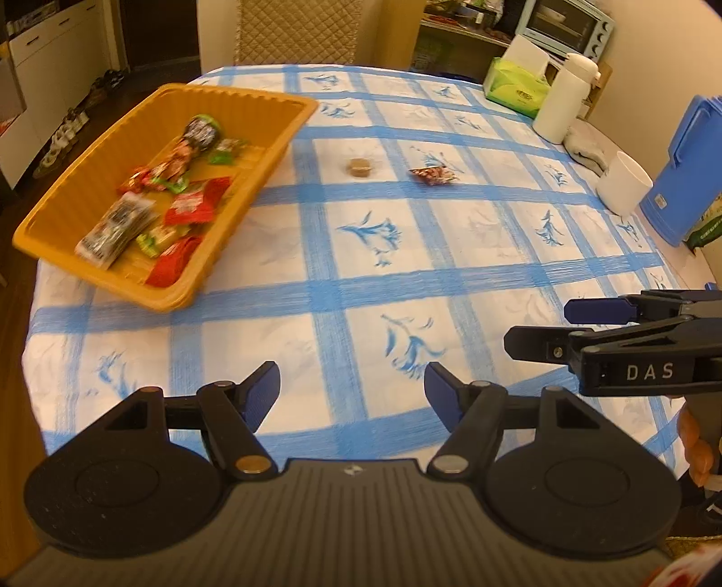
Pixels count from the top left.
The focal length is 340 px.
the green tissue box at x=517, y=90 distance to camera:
20.1 in
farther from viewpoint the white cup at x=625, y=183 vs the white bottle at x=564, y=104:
The white bottle
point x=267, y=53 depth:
36.3 in
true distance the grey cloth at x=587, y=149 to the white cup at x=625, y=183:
5.4 in
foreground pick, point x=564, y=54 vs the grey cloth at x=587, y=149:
The grey cloth at x=587, y=149
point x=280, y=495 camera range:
2.0 in
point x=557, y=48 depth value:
34.4 in
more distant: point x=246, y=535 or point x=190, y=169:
Point x=190, y=169
